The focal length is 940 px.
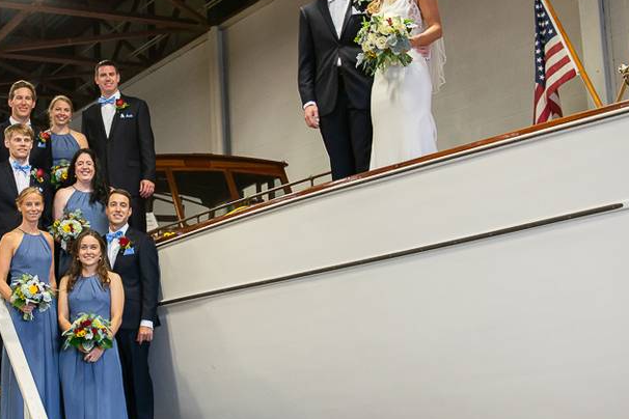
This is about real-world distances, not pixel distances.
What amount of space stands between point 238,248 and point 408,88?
114 cm

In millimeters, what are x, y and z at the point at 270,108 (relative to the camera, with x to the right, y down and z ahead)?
(-544, -1248, 11644)

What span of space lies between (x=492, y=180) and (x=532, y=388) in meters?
0.77

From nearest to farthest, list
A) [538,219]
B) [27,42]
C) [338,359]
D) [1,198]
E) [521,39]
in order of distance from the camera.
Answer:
[538,219]
[338,359]
[1,198]
[521,39]
[27,42]

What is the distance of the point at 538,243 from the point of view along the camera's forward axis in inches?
133

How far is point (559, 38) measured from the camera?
6.75m

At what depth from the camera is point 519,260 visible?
3417mm

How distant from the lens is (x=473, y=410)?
11.7 feet

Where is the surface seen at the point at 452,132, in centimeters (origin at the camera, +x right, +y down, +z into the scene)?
(129, -73, 890)

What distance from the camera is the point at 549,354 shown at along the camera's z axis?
334cm

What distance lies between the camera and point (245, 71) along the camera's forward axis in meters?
12.3

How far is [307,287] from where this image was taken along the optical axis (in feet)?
13.7

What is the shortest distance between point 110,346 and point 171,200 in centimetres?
220

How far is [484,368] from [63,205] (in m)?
2.44

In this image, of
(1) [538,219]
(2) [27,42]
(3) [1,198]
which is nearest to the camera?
(1) [538,219]

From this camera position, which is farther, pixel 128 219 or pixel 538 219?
pixel 128 219

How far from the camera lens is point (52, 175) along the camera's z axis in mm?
5011

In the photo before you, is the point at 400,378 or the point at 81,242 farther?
the point at 81,242

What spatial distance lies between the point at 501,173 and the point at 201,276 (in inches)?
74.2

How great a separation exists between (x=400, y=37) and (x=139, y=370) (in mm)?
2207

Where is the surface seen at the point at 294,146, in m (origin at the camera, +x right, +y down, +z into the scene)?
(-0.24, -0.74, 11.18)

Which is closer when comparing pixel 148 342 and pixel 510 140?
pixel 510 140

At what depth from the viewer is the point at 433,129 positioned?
14.0 ft
